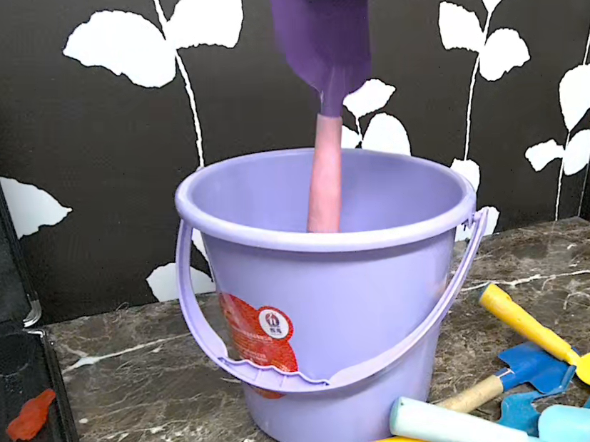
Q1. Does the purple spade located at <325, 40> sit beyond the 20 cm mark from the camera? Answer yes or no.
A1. yes

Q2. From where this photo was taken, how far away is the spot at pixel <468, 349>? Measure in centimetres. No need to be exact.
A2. 46 cm

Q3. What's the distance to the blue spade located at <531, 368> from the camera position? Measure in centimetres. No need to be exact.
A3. 40 cm

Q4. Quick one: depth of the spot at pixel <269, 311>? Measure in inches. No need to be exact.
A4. 12 in

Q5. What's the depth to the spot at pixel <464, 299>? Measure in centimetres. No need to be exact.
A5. 55 cm

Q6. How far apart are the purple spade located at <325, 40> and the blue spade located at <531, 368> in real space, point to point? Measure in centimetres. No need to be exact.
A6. 31 cm

